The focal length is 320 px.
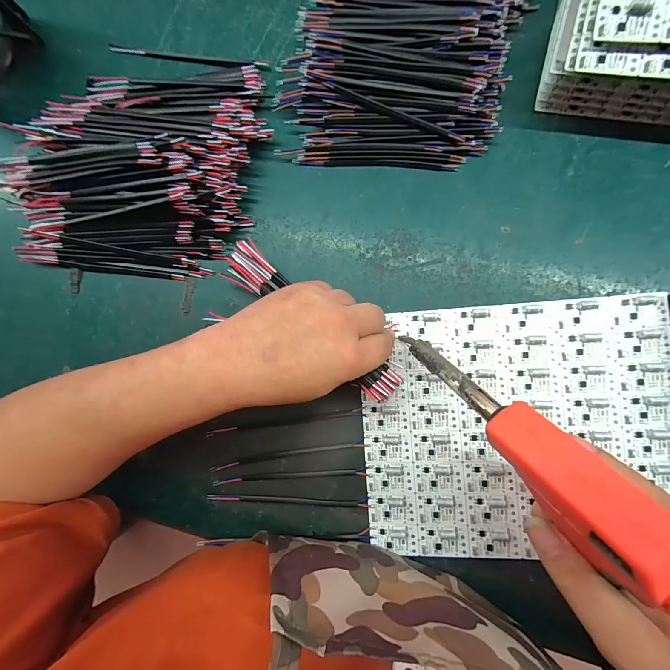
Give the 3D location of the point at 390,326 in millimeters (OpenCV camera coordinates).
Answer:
(48, -8, 281)

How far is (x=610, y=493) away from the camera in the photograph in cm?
13.5

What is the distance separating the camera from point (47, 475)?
20.8cm

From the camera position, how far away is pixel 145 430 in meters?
0.208

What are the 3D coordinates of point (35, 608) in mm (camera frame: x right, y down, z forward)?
(-167, 152, 179)

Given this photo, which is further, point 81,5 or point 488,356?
point 81,5

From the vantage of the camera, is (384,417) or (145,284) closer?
(384,417)

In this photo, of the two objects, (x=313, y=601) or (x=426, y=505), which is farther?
(x=426, y=505)

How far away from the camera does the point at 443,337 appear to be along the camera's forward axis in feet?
0.899

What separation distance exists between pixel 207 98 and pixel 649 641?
46.9 cm

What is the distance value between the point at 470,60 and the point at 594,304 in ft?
0.710

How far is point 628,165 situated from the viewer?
0.853 feet

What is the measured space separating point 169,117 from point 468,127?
258mm

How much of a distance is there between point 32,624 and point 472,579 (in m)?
0.294

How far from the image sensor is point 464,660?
5.81 inches

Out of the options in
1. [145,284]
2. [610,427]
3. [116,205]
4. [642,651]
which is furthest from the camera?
[145,284]

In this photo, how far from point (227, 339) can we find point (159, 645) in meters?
0.168

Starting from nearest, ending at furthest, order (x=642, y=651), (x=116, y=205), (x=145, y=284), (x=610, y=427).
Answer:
(x=642, y=651)
(x=610, y=427)
(x=116, y=205)
(x=145, y=284)

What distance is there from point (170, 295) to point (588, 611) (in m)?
0.371

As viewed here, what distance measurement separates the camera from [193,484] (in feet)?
0.989

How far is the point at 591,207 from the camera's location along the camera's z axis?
0.859ft

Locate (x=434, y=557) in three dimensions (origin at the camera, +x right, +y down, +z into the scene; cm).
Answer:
(8.3, 18.5, 26.8)

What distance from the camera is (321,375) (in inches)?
8.00
